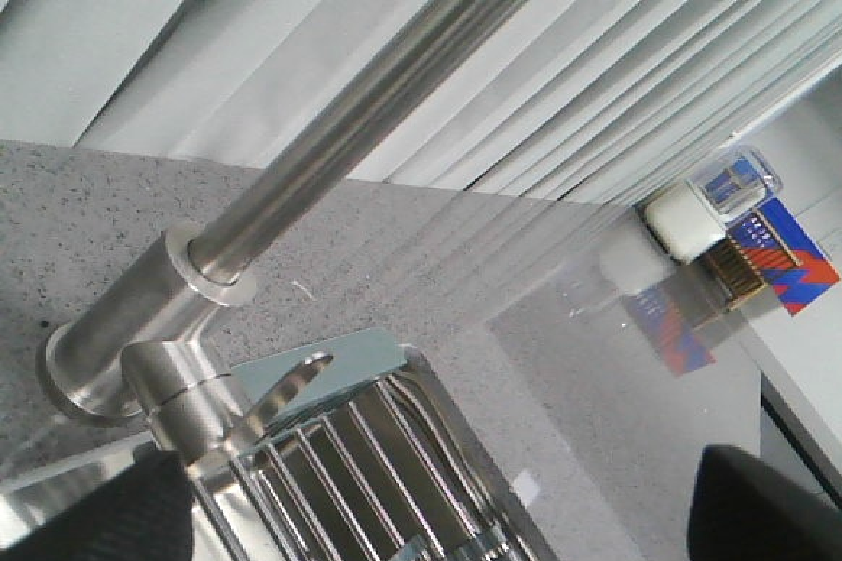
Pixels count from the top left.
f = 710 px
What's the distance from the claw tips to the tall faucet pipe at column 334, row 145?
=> 172 mm.
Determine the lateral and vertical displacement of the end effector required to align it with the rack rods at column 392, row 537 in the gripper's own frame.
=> Left by 28 mm, then down by 235 mm.
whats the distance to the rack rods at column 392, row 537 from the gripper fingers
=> 367 mm.
